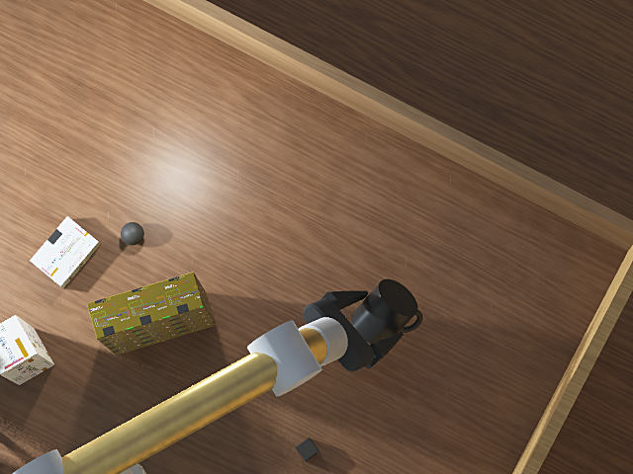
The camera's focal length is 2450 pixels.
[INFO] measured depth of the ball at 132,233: 14 feet
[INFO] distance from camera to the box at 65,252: 14 feet
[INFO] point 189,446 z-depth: 14 feet
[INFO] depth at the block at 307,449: 13 feet
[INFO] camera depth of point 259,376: 12 feet
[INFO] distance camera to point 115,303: 13 feet
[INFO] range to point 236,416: 14 feet
